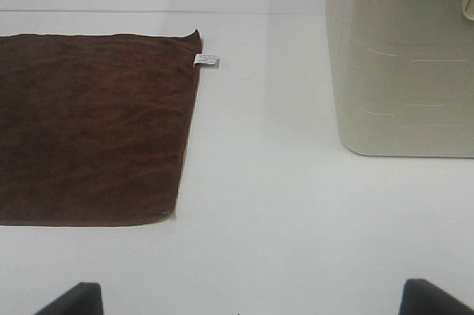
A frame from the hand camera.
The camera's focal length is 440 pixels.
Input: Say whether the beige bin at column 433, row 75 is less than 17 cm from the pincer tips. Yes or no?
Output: no
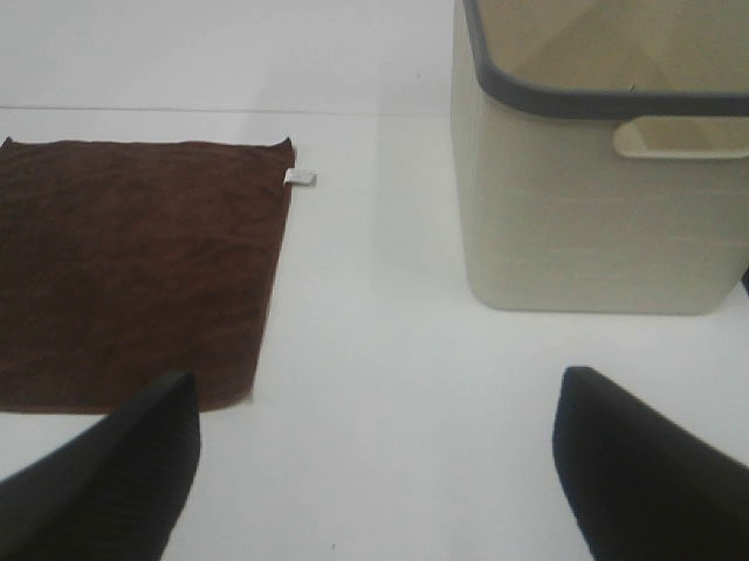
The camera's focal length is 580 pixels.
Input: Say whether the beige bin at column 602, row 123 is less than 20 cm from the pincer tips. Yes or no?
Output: no
